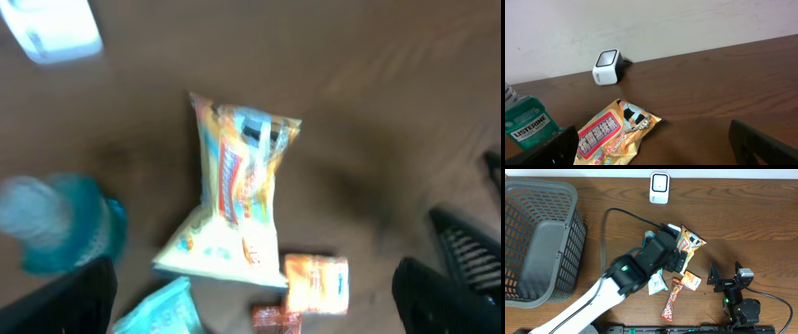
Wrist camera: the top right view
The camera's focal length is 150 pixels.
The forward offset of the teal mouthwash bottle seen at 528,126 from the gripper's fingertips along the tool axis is 0.132 m.
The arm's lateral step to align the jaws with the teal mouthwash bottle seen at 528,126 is 0.218 m left.
